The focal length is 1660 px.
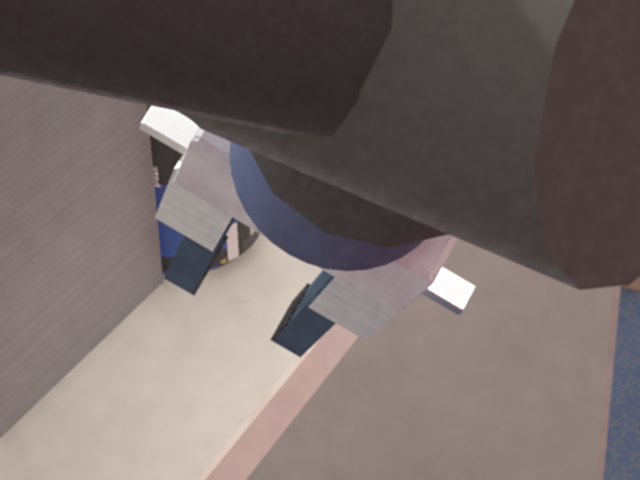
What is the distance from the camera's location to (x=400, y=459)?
1.396m

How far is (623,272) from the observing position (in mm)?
320

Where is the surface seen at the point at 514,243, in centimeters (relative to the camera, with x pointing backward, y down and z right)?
(-30.1, 0.1, 3.5)

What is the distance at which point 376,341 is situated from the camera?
4.401 feet

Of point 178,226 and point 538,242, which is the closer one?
point 538,242

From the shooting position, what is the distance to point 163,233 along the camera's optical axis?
2.498 feet

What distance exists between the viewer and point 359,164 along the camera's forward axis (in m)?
0.314

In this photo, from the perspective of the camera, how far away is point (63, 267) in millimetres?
694

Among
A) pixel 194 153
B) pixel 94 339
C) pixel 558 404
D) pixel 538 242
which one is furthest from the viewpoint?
pixel 558 404

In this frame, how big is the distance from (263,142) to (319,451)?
111.5cm

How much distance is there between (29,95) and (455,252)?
65.7 centimetres

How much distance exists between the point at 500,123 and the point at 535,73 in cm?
1.2

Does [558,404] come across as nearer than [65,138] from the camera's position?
No

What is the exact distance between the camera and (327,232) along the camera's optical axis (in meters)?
0.388

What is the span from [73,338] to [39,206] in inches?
2.90

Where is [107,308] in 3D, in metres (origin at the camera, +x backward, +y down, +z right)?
(-0.734, 0.030, -0.094)

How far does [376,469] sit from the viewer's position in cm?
141.5

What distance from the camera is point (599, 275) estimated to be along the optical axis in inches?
12.31

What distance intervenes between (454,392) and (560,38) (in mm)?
1075

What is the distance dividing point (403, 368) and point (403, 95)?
1060mm

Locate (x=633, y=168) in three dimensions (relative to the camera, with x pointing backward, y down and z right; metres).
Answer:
(-0.308, -0.013, 0.058)

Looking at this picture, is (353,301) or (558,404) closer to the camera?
(353,301)

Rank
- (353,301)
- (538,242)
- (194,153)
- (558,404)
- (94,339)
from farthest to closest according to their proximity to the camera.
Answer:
(558,404) > (94,339) > (353,301) > (194,153) > (538,242)
